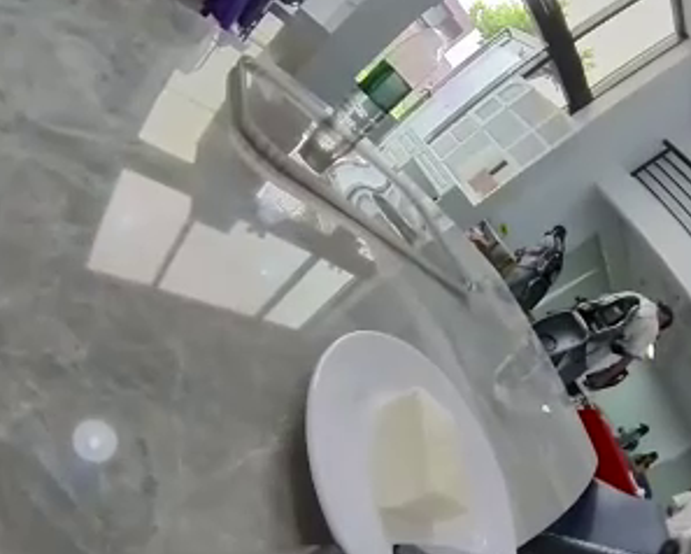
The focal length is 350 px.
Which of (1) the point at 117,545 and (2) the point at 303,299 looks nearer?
(1) the point at 117,545

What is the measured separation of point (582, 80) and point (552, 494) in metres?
5.010

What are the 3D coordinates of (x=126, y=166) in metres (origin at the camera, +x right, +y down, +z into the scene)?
(-0.099, -0.054, 0.150)

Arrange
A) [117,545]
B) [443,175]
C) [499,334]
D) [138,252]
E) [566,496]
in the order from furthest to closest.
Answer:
[443,175]
[499,334]
[566,496]
[138,252]
[117,545]

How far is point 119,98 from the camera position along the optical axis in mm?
181

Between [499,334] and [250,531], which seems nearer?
[250,531]

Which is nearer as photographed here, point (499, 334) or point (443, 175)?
point (499, 334)

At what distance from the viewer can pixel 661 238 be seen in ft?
11.971

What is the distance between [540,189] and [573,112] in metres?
1.074

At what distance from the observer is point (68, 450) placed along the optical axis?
2.59 inches

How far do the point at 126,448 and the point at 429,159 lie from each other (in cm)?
338.9

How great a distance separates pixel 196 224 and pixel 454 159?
12.104 feet

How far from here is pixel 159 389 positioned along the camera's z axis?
0.311ft

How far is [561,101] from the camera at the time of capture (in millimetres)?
3974

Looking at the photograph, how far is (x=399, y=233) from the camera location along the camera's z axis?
1.279 ft

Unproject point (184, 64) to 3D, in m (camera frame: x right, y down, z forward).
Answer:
(-0.135, -0.187, 0.281)

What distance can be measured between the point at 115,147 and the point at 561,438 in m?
0.612

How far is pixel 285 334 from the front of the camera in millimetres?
152

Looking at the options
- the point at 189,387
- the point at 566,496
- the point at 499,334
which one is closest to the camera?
the point at 189,387

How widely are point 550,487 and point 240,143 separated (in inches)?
16.67

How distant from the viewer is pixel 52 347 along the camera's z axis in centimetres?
8.0

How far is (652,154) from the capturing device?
4.206 meters

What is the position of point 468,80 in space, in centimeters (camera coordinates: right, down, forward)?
(135.2, -230.5, 382.8)
